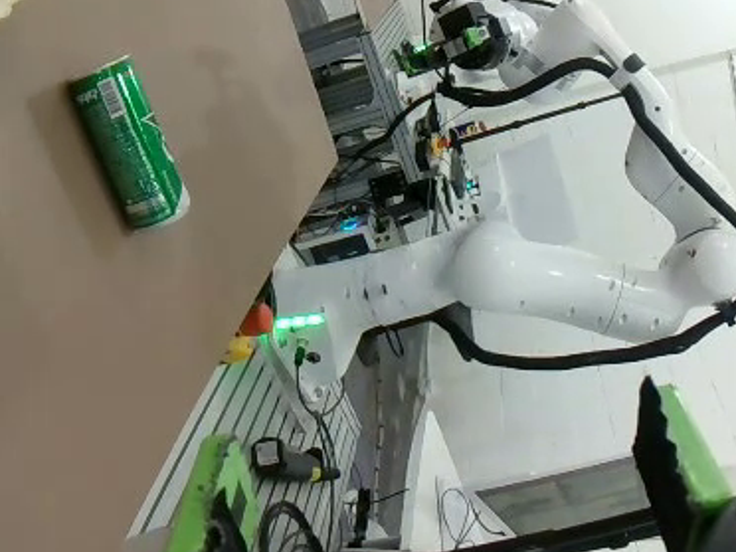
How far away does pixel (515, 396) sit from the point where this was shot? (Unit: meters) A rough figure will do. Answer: 4.01
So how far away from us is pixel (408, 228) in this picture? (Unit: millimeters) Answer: 3086
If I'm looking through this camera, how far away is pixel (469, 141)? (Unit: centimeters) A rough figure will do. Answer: 337
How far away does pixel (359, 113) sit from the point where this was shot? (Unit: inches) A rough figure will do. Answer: 105
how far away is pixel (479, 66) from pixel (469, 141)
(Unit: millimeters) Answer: 2469
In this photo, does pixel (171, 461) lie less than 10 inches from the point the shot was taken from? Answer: No.
